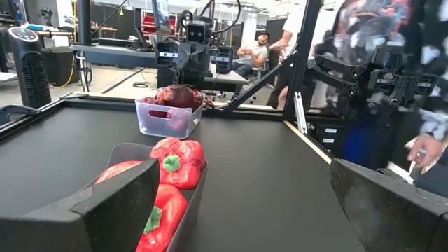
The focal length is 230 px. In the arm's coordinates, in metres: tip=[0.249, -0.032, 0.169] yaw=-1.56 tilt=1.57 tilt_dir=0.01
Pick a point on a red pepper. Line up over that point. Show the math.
Red pepper: at (178, 153)
Where the gripper would land: below the picture
Error right in the picture ≈ -0.059 m
Error up in the picture ≈ 0.149 m
Picture right, in the arm's axes = (cos(yaw), sin(yaw)) = (cos(-1.56), sin(-1.56)) = (0.011, -1.000)
Picture up, in the arm's axes = (-sin(yaw), cos(yaw)) = (1.000, 0.011)
Move = error right · picture right + error up · picture up = -0.059 · (0.011, -1.000) + 0.149 · (1.000, 0.011) = (0.148, 0.061) m
Goal = tip + move = (0.249, -0.032) + (0.148, 0.061) = (0.397, 0.029) m
Distance to move = √(0.148² + 0.061²) = 0.160 m
Lined up before the move (within 0.02 m)? 0.160 ≥ 0.02, so no
